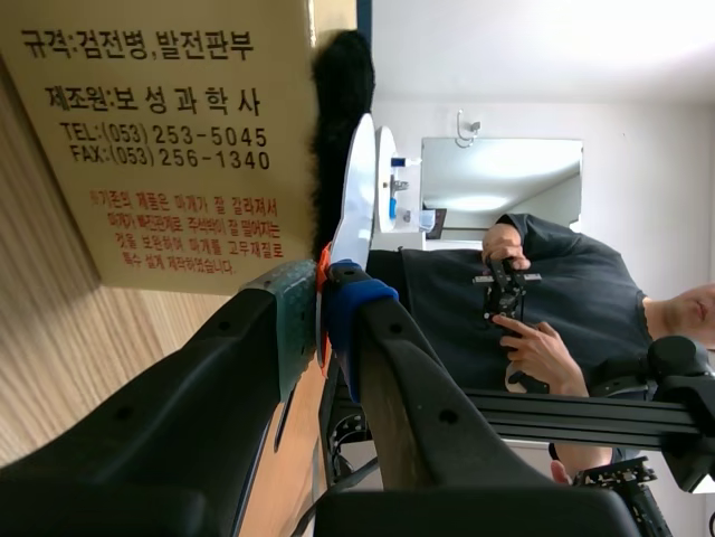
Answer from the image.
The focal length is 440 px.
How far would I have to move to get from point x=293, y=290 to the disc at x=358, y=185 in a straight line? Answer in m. Roughly 0.060 m.
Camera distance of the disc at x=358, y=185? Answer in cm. 14.8 cm from the camera.
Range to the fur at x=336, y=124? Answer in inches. About 5.5 in.
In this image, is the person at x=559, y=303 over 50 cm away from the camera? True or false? True
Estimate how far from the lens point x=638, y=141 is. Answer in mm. 2403 mm, roughly.
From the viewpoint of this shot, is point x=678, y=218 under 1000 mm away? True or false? False
